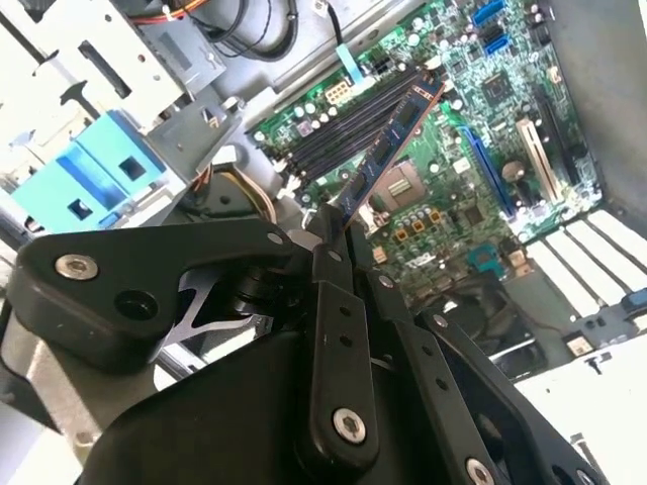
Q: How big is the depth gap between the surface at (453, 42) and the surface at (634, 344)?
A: roughly 4.4 centimetres
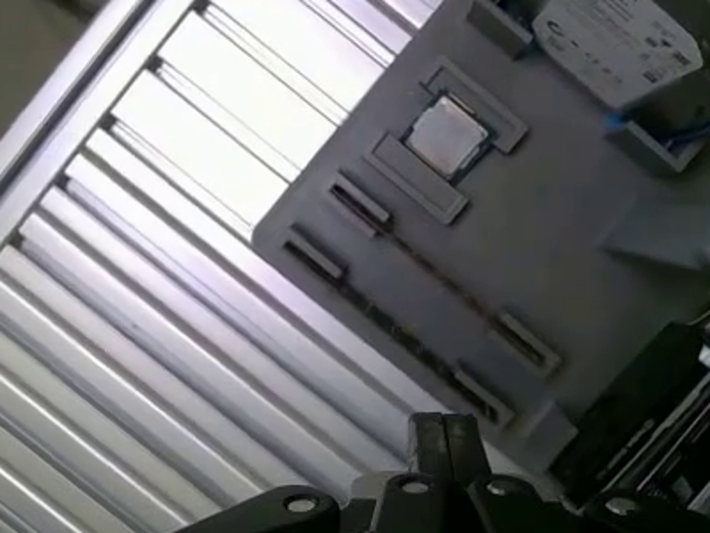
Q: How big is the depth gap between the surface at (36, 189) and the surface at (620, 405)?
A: roughly 6.1 centimetres
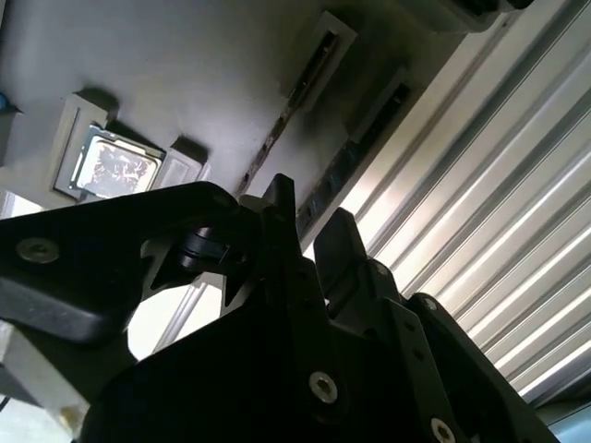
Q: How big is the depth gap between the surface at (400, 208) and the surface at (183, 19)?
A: roughly 5.1 centimetres
